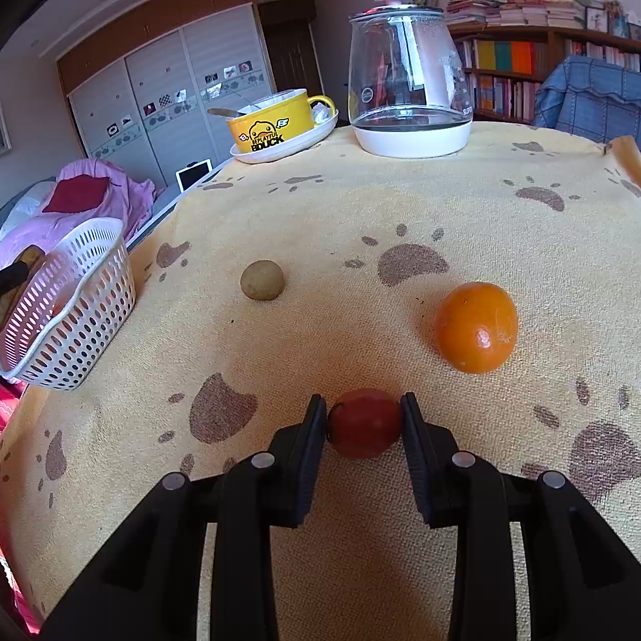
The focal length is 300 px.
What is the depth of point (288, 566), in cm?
8.9
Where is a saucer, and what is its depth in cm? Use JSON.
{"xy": [290, 146], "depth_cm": 35.8}
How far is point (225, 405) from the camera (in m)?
0.143
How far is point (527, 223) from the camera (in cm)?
19.5
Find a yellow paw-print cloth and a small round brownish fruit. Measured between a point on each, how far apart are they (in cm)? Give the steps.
Yellow paw-print cloth: at (464, 222), depth ≈ 20.7 cm
Small round brownish fruit: at (262, 279), depth ≈ 17.6 cm
Gap across the image ≈ 14.4 cm
Depth gap = 20.7 - 17.6 = 3.1 cm
Straight-line distance = √(gap across the image² + depth gap²) = √(14.4² + 3.1²) = 14.7 cm
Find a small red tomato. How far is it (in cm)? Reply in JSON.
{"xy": [364, 422], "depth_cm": 10.6}
